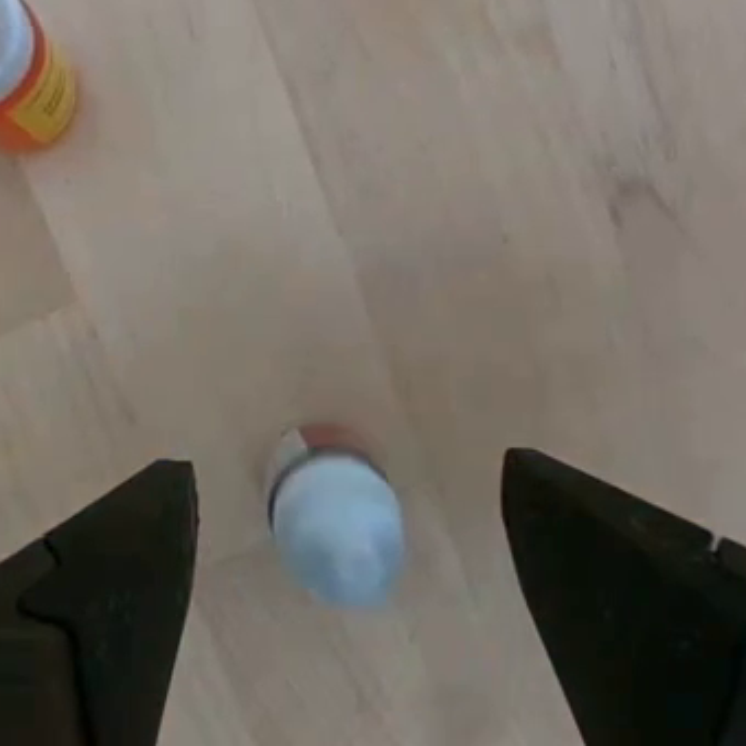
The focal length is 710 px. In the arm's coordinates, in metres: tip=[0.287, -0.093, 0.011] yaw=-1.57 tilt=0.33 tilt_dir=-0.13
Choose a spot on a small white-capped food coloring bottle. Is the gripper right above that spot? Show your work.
Small white-capped food coloring bottle: pixel (334, 521)
Where the gripper would land: (353, 474)
Gap right in the image ≈ -0.005 m
Gap up in the image ≈ -0.001 m
Image right, in the arm's axes = (cos(yaw), sin(yaw)) = (cos(-1.57), sin(-1.57)) = (0.001, -1.000)
Image up, in the arm's axes = (-sin(yaw), cos(yaw)) = (1.000, 0.001)
Move = gap right × image right + gap up × image up = -0.005 × (0.001, -1.000) + (-0.001) × (1.000, 0.001) = (-0.001, 0.005) m
Target = tip + move = (0.287, -0.093) + (-0.001, 0.005) = (0.286, -0.088) m
Length of the move = √((-0.001)² + 0.005²) = 0.005 m
Lined up (within 0.02 m)? 0.005 < 0.02, so yes
